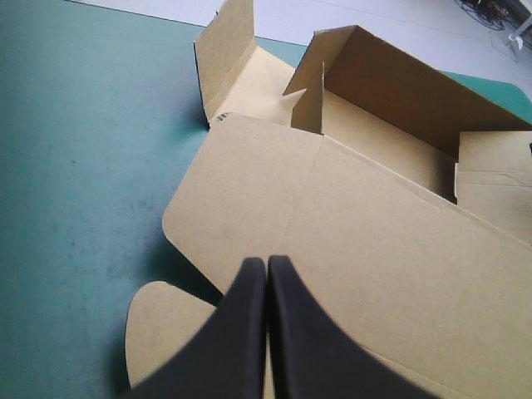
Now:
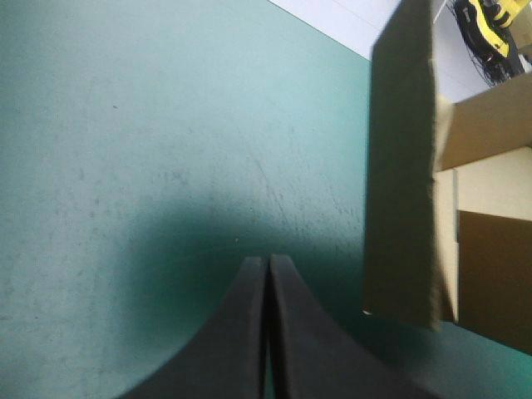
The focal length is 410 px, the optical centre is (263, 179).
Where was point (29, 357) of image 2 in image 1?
[37, 382]
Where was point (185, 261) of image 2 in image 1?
[164, 274]
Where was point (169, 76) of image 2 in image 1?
[120, 121]
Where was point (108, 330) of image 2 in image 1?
[103, 347]
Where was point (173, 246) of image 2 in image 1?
[150, 264]
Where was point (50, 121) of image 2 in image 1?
[19, 190]
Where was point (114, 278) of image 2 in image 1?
[100, 303]
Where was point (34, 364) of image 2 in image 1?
[43, 387]
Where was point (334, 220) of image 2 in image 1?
hidden
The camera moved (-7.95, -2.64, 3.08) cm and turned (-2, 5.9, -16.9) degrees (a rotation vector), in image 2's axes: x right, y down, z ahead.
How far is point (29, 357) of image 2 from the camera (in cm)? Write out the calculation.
Same point in image 1: (37, 382)
Lens distortion: small
With the camera's turn undone = (37, 382) rotated by (2, -5.9, 16.9) degrees = (-69, 294)
Parallax in x = -69 − 29 = -98 px
Pixels from centre = -69 − 263 = -332 px
Depth = (focal length × move right − pixels from centre × move ahead) ÷ parallax = (410 × (-7.95) − (-332) × 3.08) ÷ (-98) = (-3259.5 − (-1022.56)) ÷ (-98) = -2236.94 ÷ (-98) = 22.8 cm
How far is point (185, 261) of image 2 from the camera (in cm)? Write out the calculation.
Same point in image 1: (164, 274)
Lens distortion: small
With the camera's turn undone = (164, 274) rotated by (2, -5.9, 16.9) degrees = (97, 222)
Parallax in x = 97 − 185 = -88 px
Pixels from centre = 97 − 263 = -166 px
Depth = (focal length × move right − pixels from centre × move ahead) ÷ parallax = (410 × (-7.95) − (-166) × 3.08) ÷ (-88) = (-3259.5 − (-511.28)) ÷ (-88) = -2748.22 ÷ (-88) = 31.2 cm
